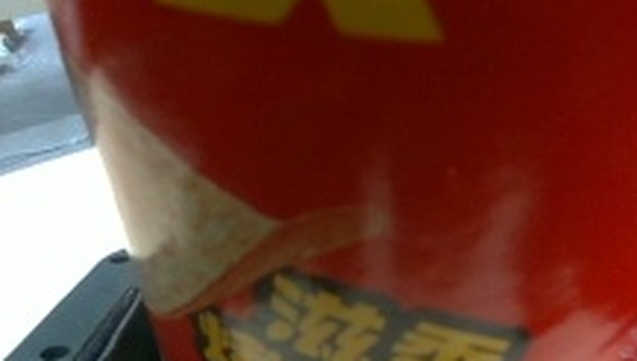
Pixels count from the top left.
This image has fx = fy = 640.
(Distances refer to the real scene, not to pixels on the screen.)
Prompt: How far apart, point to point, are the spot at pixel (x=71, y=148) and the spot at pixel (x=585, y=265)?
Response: 67 inches

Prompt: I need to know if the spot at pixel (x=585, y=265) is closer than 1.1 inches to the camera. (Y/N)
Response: N

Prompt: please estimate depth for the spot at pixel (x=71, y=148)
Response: 64 inches

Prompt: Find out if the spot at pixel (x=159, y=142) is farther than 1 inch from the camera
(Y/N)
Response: Y

